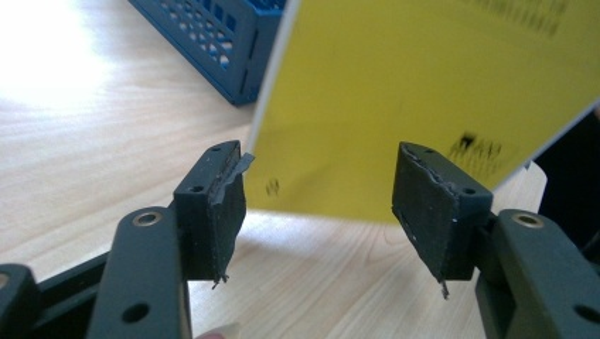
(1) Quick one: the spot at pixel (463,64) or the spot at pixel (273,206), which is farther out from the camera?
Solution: The spot at pixel (273,206)
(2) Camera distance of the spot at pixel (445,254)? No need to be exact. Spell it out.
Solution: Eighty-one millimetres
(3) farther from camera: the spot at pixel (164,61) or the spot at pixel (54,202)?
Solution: The spot at pixel (164,61)
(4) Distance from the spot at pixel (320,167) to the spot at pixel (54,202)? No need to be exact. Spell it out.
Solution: One hundred fifty-three millimetres
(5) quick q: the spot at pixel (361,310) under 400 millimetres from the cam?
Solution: Yes
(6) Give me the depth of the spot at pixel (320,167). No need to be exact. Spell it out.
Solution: One hundred seventy-three millimetres
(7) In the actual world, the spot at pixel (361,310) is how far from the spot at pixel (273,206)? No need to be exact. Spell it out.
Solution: Eighty-six millimetres
